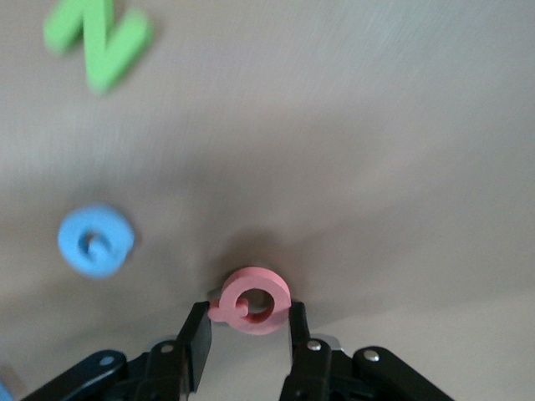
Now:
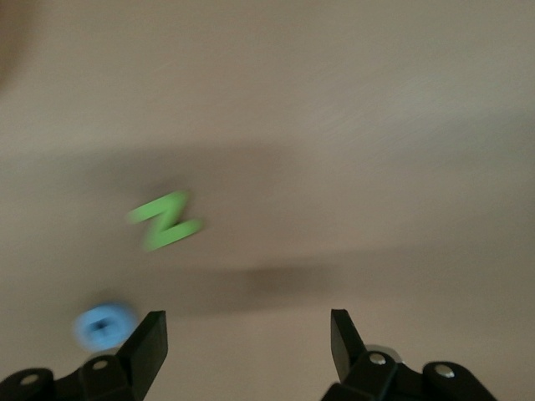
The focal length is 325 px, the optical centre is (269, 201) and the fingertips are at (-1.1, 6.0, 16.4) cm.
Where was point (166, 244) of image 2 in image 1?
[119, 70]
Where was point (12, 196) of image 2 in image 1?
out of view
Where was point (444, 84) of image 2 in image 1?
out of view
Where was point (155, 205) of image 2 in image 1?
[68, 4]
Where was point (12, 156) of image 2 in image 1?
out of view
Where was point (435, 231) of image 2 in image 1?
out of view
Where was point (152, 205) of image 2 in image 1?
[66, 5]
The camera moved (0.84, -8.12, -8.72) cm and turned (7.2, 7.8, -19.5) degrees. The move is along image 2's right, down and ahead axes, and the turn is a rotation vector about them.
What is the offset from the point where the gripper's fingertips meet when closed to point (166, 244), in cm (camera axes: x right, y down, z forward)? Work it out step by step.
Same point in image 1: (119, 70)
Lens distortion: small
Corrected for the turn = (119, 70) rotated by (-7.2, -7.8, 19.5) degrees = (120, 58)
Disparity in y = 58 - 244 = -186 px
Pixels from centre = 58 - 201 = -143 px
Depth = (focal length · move down - pixels from centre · move ahead) / disparity = (325 · (-8.12) - (-143) · (-8.72)) / (-186) = (-2639 - 1246.96) / (-186) = -3885.96 / (-186) = 20.9 cm
Right of the camera = (x - centre x) · depth / focal length = (166 - 269) · 20.9 / 325 = -6.6 cm
Down from the camera = (y - centre y) · depth / focal length = (244 - 201) · 20.9 / 325 = 2.8 cm
Offset = (right, down, depth) - fingertips = (-6.6, 2.8, 20.9) - (-1.1, 6.0, 16.4) = (-5.5, -3.2, 4.5) cm
Would the fingertips close on that exact spot? no
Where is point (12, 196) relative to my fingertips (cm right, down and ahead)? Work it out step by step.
Same point in image 1: out of view, so can't triangulate
Depth ≈ 21.4 cm
Right of the camera ≈ -17.1 cm
Down from the camera ≈ -0.3 cm
Offset = (right, down, depth) - fingertips = (-17.1, -0.3, 21.4) - (-1.1, 6.0, 16.4) = (-16.0, -6.3, 5.0) cm
Would the fingertips close on that exact spot? no
